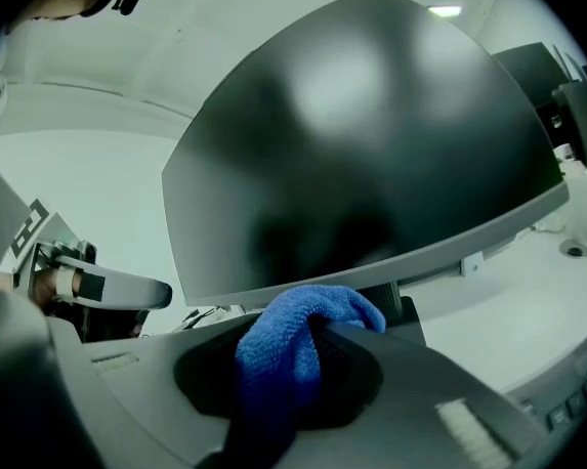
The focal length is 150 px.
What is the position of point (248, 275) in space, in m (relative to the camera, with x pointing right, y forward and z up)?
(-0.052, 0.170, -0.048)

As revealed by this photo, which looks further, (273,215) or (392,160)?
(273,215)

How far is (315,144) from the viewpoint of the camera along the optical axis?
0.404ft

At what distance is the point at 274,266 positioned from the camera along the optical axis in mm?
153

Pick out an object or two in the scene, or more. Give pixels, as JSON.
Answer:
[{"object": "blue cloth", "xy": [290, 342]}]

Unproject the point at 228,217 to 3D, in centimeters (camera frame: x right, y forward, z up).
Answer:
(-7.8, 17.8, 2.1)

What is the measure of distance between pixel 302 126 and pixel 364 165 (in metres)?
0.068

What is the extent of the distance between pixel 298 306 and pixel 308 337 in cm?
2.2

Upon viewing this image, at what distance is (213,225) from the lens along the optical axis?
0.633 ft

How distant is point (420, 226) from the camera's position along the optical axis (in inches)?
3.66

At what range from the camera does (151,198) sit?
1.024 m

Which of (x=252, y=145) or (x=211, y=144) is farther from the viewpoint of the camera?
(x=211, y=144)

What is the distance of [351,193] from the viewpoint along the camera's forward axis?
114mm

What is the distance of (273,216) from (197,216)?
0.142 meters

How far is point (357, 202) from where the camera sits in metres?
0.113

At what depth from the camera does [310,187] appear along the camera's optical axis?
0.423 feet

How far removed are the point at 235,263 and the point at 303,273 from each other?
3.55 inches

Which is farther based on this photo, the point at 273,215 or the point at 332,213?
the point at 273,215
